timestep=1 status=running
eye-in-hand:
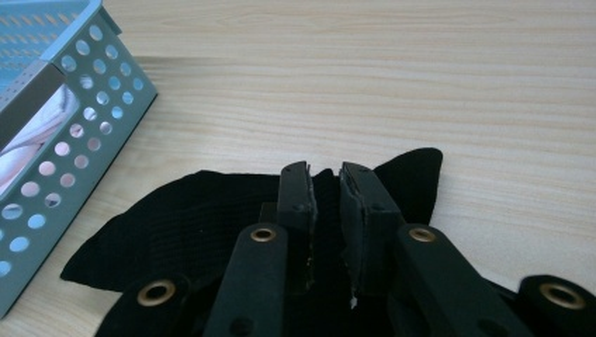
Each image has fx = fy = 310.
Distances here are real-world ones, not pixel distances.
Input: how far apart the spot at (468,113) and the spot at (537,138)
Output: 38 millimetres
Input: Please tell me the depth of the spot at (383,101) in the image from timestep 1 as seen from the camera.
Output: 210 millimetres
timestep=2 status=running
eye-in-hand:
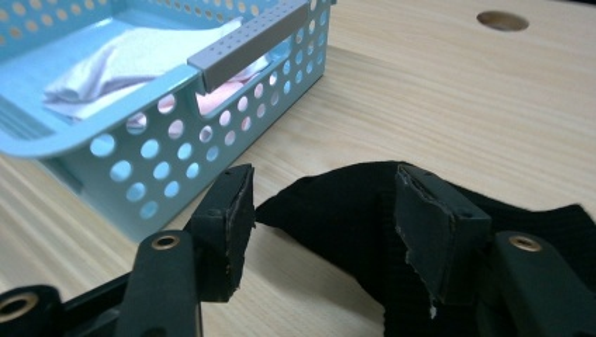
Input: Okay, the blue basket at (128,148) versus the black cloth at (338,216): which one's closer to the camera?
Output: the blue basket
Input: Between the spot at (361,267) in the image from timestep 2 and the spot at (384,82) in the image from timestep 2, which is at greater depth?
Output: the spot at (384,82) in the image from timestep 2
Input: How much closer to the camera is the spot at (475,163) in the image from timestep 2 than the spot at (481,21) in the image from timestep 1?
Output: 34 millimetres
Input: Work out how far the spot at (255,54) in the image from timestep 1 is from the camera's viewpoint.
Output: 270 millimetres
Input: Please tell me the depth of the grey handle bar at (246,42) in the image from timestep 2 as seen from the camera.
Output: 138 millimetres
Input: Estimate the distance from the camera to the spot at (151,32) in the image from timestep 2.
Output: 261 millimetres
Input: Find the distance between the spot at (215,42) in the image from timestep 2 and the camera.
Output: 134 millimetres
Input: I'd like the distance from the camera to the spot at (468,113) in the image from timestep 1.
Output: 190 millimetres
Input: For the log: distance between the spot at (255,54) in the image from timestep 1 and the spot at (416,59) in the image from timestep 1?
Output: 135 millimetres
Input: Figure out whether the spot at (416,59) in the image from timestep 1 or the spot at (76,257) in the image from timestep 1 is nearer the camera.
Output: the spot at (76,257) in the image from timestep 1
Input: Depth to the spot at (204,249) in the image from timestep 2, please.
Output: 71 millimetres
